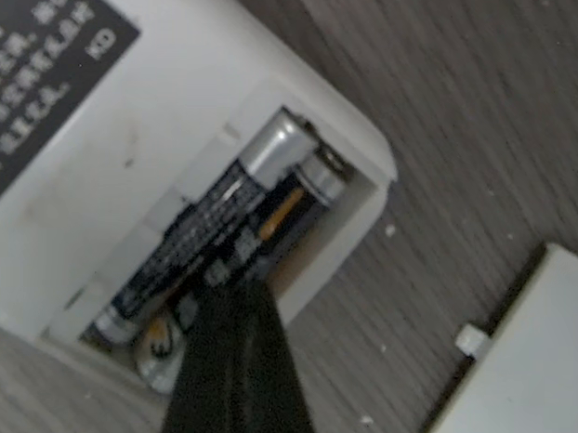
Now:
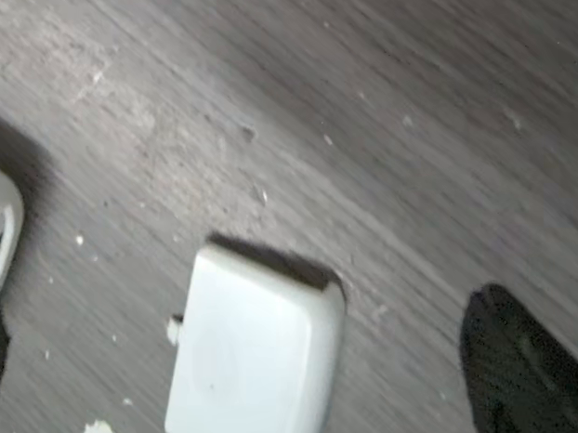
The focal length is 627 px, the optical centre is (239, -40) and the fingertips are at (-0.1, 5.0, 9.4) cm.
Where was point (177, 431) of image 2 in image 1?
out of view
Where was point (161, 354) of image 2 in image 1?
[438, 366]
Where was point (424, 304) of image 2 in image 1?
out of view
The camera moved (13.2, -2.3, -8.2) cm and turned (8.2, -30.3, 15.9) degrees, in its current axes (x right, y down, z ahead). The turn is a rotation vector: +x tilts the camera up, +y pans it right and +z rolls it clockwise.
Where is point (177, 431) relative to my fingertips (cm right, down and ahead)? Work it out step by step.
In image 1: out of view, so can't triangulate
Depth ≈ 15.0 cm
Right of the camera ≈ -1.5 cm
Down from the camera ≈ 10.6 cm
From the fingertips = (right, down, depth) - fingertips = (-1.5, 10.6, 15.0) - (-0.1, 5.0, 9.4) = (-1.4, 5.6, 5.6) cm
Between the fingers? no
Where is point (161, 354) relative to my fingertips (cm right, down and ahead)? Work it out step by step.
In image 1: (438, 366)
Lens distortion: small
Without the rotation = (438, 366) rotated by (-8.2, 30.3, -15.9) degrees = (1254, 604)
Parallax in x = 1254 - 161 = 1093 px
Pixels from centre = 1254 - 239 = 1015 px
Depth = (focal length · move right - pixels from centre · move ahead) / parallax = (627 · 13.2 - 1015 · (-8.2)) / 1093 = (8276.4 - (-8323)) / 1093 = 16599.4 / 1093 = 15.2 cm
Right of the camera ≈ -1.9 cm
Down from the camera ≈ 9.0 cm
From the fingertips = (right, down, depth) - fingertips = (-1.9, 9.0, 15.2) - (-0.1, 5.0, 9.4) = (-1.8, 4.0, 5.8) cm
Between the fingers? no
